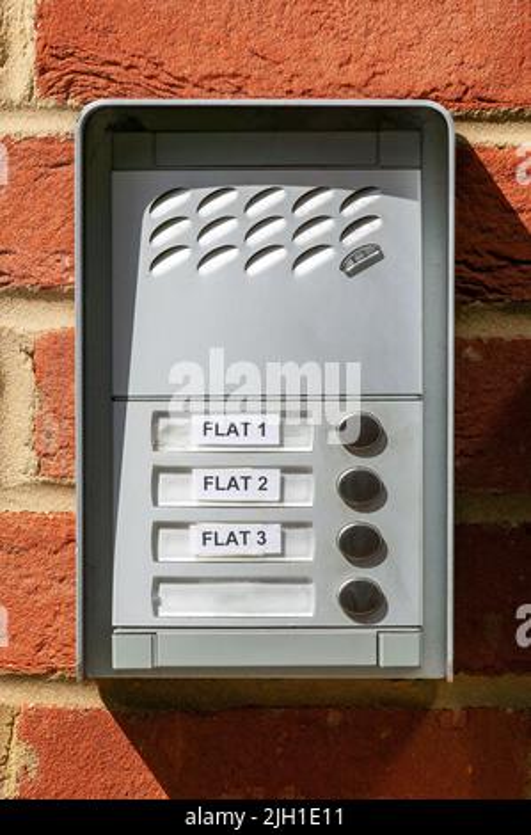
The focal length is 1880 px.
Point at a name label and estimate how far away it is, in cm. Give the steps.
Position in the image: (235, 429)
Edges: (190, 429), (279, 430)
Span in the image = √((279 − 190)² + (430 − 429)²) = 89 px
True span ≈ 3.5 cm
Depth = focal length × true span ÷ span in the image = 1880 × 3.5 ÷ 89 = 73.9 cm
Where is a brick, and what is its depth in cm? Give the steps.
Position in the image: (55, 404)
Edges: (54, 331), (55, 478)
Span in the image = √((55 − 54)² + (478 − 331)²) = 147 px
True span ≈ 6.2 cm
Depth = focal length × true span ÷ span in the image = 1880 × 6.2 ÷ 147 = 79.3 cm
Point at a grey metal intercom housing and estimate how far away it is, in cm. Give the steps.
Position in the image: (263, 468)
Edges: (263, 105), (269, 675)
Span in the image = √((269 − 263)² + (675 − 105)²) = 570 px
True span ≈ 22.4 cm
Depth = focal length × true span ÷ span in the image = 1880 × 22.4 ÷ 570 = 73.9 cm
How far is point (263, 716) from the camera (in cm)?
79.6
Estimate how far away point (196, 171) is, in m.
0.74
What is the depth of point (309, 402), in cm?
73.6
